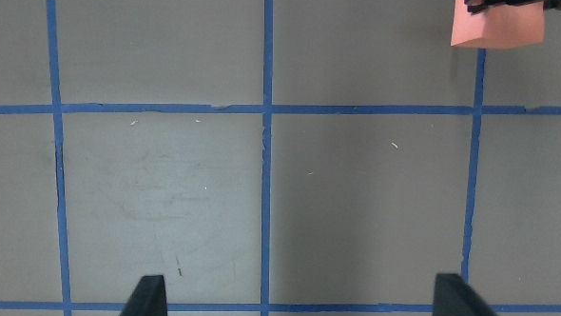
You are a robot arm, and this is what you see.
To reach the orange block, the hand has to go right.
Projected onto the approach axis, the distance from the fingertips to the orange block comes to 26.7 cm.
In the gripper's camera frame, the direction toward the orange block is up.
